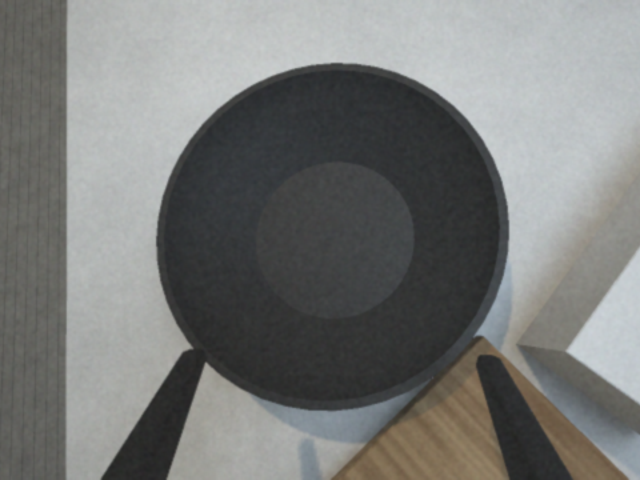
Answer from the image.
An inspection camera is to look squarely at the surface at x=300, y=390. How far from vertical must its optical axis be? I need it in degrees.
About 56°
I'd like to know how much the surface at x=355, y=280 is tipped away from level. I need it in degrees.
About 0°
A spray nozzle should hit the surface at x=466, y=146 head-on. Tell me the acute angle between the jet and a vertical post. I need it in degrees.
About 57°
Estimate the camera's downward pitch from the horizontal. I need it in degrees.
About 75°
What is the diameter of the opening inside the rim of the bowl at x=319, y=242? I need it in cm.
About 11cm
